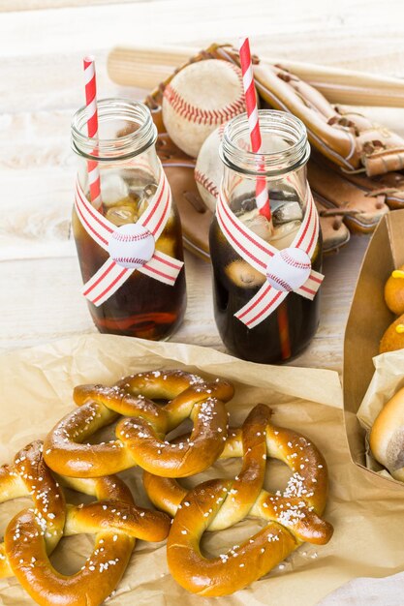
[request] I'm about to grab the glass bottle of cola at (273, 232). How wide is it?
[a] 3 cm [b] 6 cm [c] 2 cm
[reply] b
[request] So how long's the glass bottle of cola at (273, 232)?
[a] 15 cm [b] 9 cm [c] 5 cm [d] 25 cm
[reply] a
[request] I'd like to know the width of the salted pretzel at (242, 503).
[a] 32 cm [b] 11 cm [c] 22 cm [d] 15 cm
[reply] b
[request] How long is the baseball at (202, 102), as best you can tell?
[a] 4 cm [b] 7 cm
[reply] b
